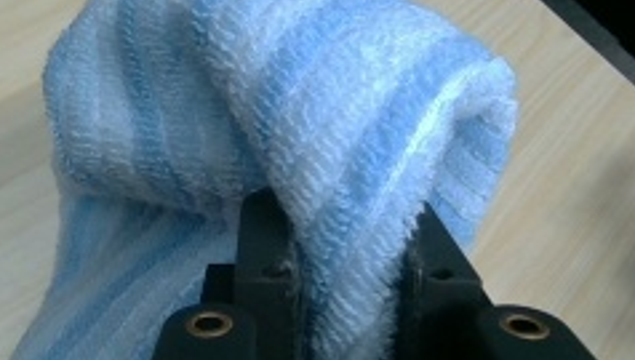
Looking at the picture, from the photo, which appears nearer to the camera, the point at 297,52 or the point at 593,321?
the point at 297,52

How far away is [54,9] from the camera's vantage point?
308 millimetres

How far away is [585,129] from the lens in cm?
39.9

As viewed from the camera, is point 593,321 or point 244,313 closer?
point 244,313

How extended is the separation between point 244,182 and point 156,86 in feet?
0.08

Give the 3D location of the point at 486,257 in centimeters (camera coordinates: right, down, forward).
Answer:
(9.3, 4.3, 32.5)

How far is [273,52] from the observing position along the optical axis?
89mm

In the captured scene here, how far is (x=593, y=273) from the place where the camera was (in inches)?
13.57

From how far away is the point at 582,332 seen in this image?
0.32m

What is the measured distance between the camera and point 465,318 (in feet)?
0.25

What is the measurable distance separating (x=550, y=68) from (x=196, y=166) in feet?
1.23

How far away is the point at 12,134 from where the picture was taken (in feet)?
0.88

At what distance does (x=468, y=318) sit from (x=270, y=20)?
0.175 feet

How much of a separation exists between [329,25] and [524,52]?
36.2 centimetres

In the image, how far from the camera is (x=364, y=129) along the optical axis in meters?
0.09

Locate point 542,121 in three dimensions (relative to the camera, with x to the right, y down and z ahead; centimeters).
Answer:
(14.7, -3.8, 39.1)

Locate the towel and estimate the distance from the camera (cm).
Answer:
(302,129), 8.6 cm
